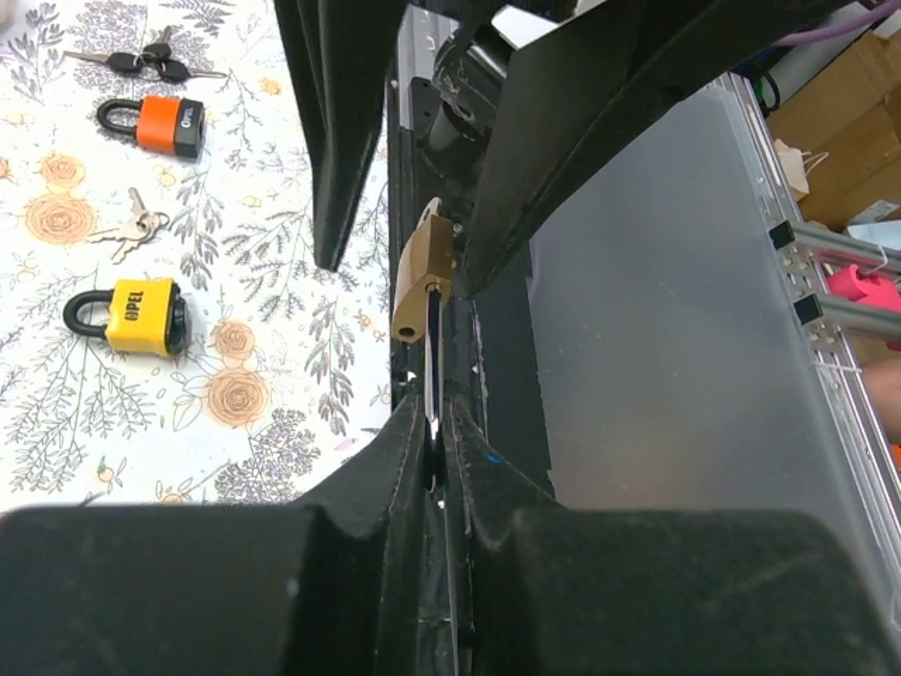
Measure the width of the plastic-cased yellow padlock seen at x=148, y=310 from the image. A rough figure will do. Spell it out.
=> Five centimetres.
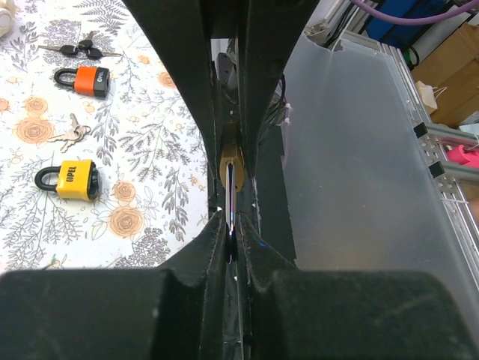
Measure the width of the yellow padlock seen at x=78, y=175 from the image. A rough figure will do. Spell it out.
=> Five centimetres.
